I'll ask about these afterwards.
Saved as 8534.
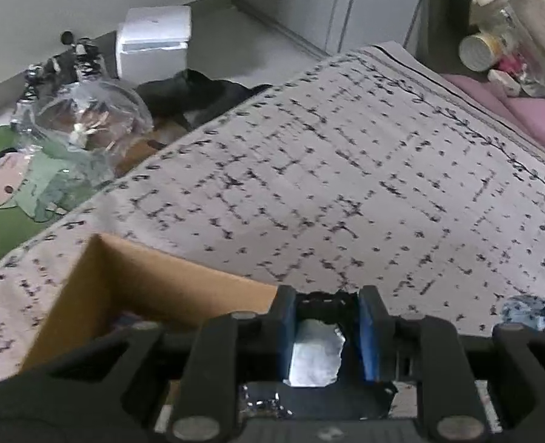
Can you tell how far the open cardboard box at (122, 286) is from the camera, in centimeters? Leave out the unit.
31.6
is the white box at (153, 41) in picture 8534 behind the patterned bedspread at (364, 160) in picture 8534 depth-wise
Yes.
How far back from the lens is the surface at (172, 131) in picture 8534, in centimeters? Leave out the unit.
107.3
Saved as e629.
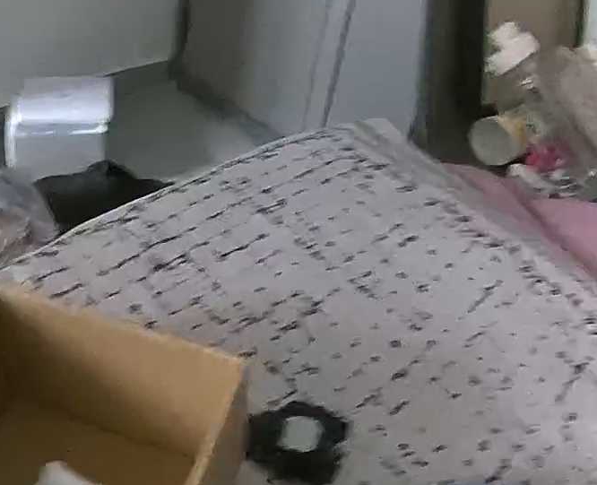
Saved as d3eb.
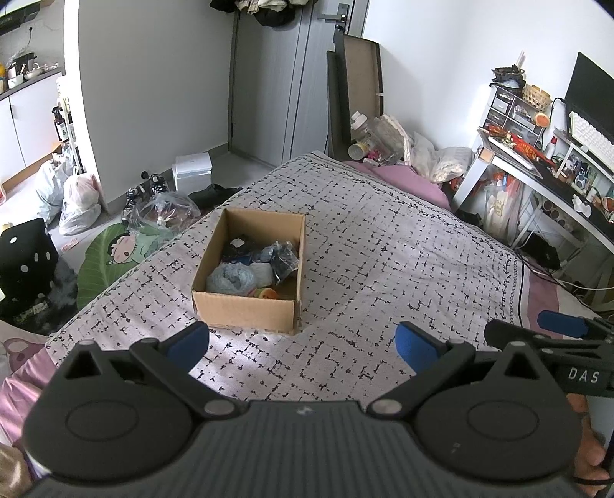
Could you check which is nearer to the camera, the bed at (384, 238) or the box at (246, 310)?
box
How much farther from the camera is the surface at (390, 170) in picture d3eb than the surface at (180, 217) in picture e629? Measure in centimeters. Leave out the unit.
33.1
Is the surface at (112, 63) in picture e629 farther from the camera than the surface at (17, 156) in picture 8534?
Yes.
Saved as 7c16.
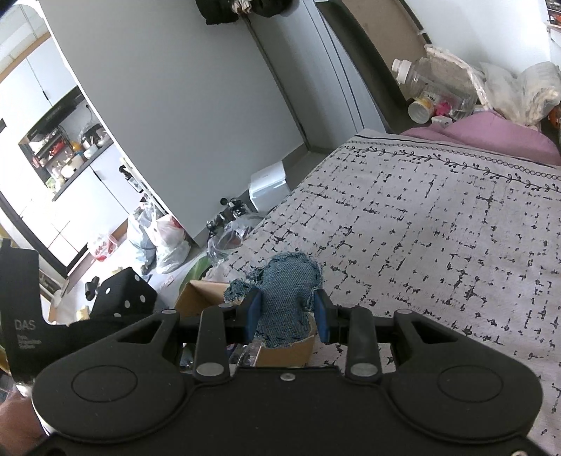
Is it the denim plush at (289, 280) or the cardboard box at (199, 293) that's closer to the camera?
denim plush
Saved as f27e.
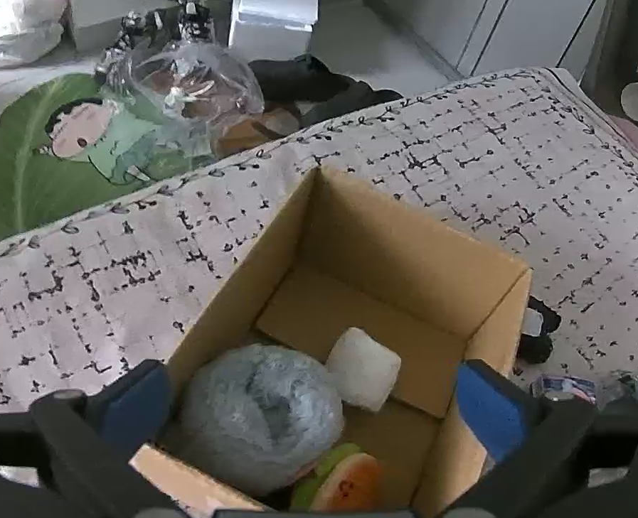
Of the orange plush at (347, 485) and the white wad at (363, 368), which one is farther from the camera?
white wad
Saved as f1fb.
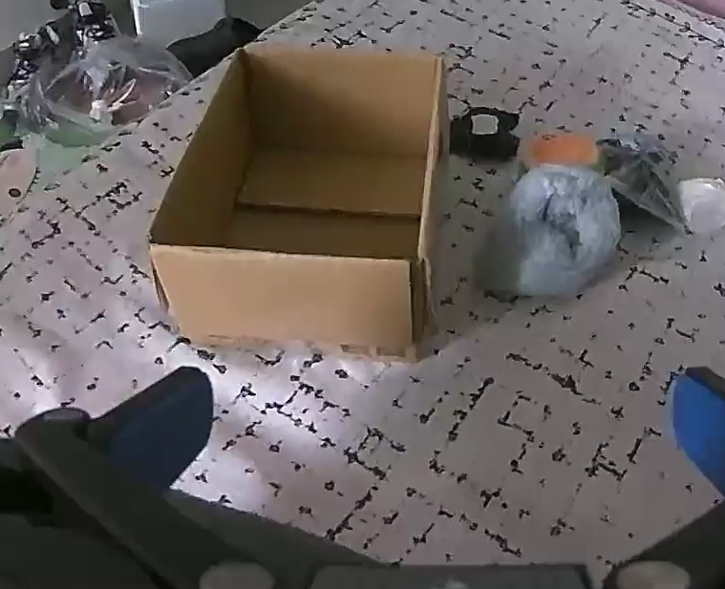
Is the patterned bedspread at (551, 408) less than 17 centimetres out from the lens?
No.
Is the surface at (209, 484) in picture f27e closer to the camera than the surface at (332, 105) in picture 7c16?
Yes.
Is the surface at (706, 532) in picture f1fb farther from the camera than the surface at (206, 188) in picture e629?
No.
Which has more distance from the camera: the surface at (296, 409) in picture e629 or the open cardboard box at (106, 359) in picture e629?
surface at (296, 409) in picture e629
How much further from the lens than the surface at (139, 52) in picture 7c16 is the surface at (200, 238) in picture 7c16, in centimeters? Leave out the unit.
52.6
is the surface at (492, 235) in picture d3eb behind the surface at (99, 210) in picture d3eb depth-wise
No.
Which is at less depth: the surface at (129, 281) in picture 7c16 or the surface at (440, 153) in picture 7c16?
surface at (440, 153) in picture 7c16
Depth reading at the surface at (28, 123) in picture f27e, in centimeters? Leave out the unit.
99.2
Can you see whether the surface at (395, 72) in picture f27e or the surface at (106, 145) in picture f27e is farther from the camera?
surface at (395, 72) in picture f27e
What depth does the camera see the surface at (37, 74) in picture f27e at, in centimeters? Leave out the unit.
108.6
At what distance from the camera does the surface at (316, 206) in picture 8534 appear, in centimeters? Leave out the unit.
42.0
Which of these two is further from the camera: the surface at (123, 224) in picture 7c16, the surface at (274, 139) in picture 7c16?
surface at (123, 224) in picture 7c16
